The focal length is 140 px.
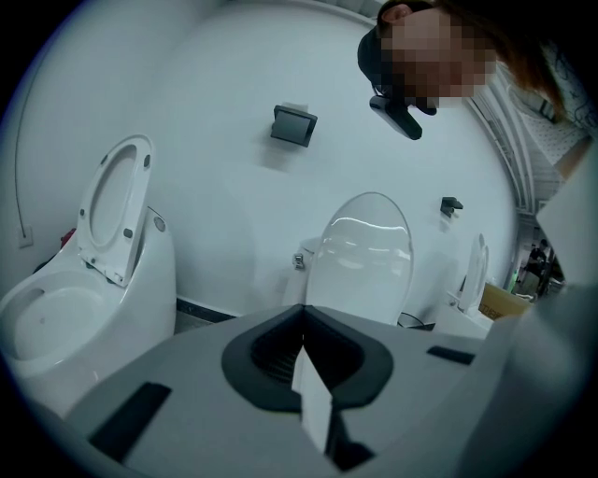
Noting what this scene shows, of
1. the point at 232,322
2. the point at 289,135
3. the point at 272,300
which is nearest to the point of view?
the point at 232,322

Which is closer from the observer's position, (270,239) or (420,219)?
(270,239)

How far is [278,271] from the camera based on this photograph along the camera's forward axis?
65.0cm

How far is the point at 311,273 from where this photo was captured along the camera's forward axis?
1.133 ft

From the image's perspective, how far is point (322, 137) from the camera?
22.26 inches

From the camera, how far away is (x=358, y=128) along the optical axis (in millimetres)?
571

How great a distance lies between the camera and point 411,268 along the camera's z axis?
39.8 centimetres

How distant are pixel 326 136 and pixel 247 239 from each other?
59.9 centimetres

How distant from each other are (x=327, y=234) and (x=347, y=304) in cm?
21.6

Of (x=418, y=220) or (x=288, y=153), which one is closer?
(x=288, y=153)

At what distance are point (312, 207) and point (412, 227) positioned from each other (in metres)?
0.63

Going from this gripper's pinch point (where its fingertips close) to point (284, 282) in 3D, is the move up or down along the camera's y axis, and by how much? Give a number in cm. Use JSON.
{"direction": "down", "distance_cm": 16.3}

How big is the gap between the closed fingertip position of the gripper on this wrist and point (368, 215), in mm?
348

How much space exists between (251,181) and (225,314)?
0.69 meters

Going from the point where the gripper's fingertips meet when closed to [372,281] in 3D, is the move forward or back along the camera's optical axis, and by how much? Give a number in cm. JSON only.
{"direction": "forward", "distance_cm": 27.6}

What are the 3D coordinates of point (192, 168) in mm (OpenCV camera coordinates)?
(-501, -324, 523)

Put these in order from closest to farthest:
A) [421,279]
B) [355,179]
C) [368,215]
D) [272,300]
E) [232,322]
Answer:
[232,322]
[368,215]
[355,179]
[272,300]
[421,279]

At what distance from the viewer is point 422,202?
2.276ft

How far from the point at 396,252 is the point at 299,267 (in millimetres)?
309

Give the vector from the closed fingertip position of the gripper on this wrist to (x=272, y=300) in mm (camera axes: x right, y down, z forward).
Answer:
(-151, 264, 564)

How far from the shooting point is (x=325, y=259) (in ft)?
1.16

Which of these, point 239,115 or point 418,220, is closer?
point 239,115

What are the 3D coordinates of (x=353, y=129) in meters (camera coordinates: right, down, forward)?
(0.261, -0.537, 0.570)

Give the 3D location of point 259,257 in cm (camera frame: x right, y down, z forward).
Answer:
(-19.0, 8.9, 62.9)

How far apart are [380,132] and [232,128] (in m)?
0.74

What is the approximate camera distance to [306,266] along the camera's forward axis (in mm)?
366

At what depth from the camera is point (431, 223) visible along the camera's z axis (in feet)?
2.41
